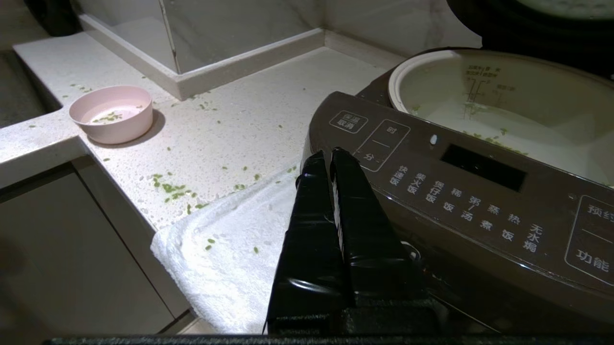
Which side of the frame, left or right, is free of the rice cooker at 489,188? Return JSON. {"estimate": "left"}
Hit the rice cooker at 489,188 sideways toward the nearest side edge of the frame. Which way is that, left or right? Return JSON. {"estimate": "right"}
